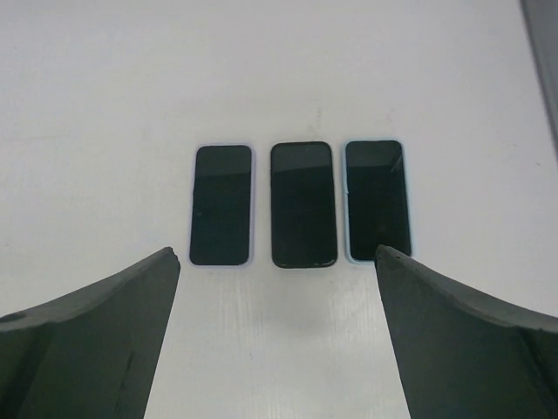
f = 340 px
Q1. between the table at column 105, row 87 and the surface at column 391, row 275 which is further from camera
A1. I'd go with the table at column 105, row 87.

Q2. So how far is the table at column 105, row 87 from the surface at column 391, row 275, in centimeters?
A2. ~47.6 cm

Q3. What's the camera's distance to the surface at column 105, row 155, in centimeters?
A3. That's 43.6 cm.

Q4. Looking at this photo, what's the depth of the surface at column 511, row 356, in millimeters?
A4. Estimated at 63 mm.

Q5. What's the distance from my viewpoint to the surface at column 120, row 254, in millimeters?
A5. Around 405 mm.

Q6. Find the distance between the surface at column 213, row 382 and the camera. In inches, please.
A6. The depth is 14.5 in.

